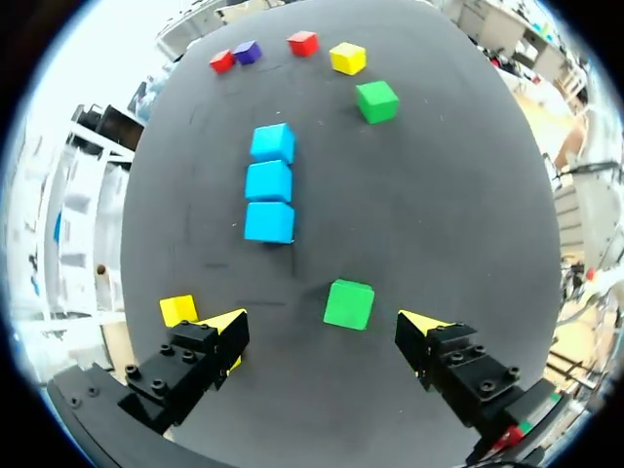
The estimated depth of the green cube at (x=349, y=304) from the camera is 13.4 centimeters.
Between pixel (x=215, y=360) and the blue cubes at (x=268, y=180), the lens is nearest to pixel (x=215, y=360).
Of pixel (x=266, y=104) and pixel (x=456, y=136), the one with the larger depth is pixel (x=266, y=104).
As the crow flies, the blue cubes at (x=268, y=180) to the green cube at (x=349, y=304) is 11.2 centimeters.
The distance from the camera to pixel (x=253, y=243) is 18.4 centimeters.
Pixel (x=351, y=139) appears at a camera distance of 17.8 centimeters.
